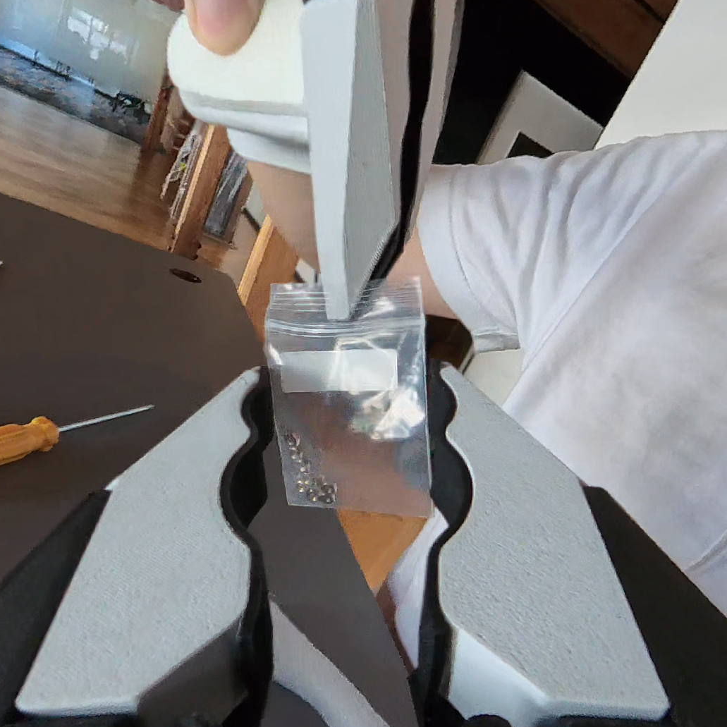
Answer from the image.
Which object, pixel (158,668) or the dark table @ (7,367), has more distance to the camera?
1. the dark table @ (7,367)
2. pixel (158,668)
1
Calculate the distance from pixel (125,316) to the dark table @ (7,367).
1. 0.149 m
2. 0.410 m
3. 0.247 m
1
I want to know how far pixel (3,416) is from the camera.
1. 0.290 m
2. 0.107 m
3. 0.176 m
1
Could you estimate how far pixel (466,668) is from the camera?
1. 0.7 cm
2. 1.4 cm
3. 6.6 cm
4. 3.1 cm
3
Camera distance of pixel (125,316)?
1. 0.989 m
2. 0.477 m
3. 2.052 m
2
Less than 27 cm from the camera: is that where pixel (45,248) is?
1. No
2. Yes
1
